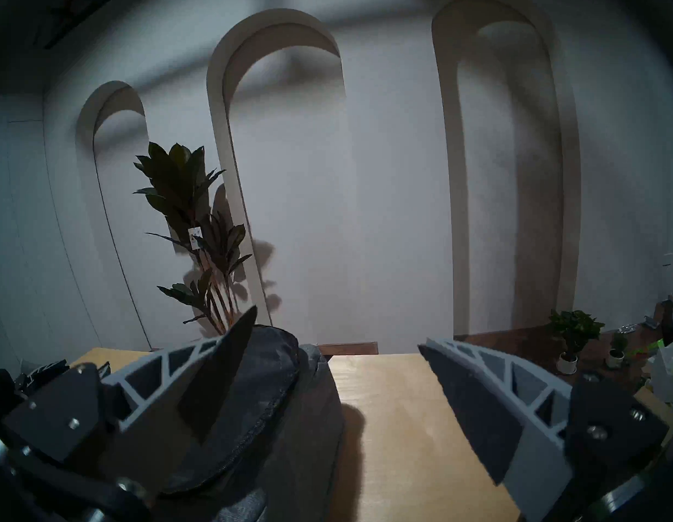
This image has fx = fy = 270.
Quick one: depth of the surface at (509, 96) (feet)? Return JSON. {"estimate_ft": 4.5}
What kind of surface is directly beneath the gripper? A light wooden tabletop
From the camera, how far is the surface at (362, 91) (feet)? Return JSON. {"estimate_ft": 4.4}
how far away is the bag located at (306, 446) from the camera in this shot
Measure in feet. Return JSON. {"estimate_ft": 0.9}
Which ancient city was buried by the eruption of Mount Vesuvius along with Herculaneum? Pompeii
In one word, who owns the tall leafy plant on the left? Unknown; the photo can't show that.
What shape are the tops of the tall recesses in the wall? Rounded arches
